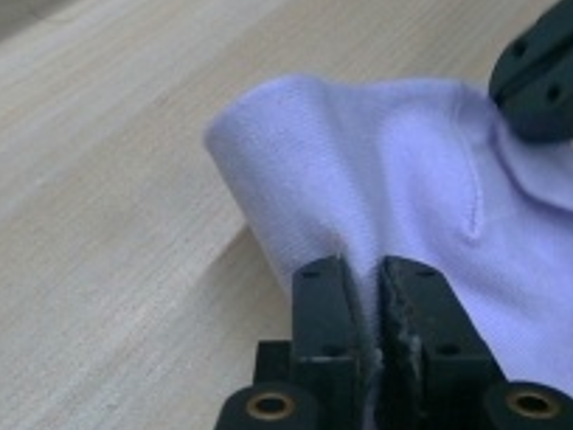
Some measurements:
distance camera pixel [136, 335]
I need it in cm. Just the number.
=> 13.4
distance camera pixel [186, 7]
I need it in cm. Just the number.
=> 18.6
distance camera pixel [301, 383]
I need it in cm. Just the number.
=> 7.2
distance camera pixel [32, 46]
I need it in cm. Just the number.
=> 17.0
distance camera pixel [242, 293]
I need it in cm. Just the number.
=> 14.3
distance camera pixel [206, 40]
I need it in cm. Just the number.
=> 18.1
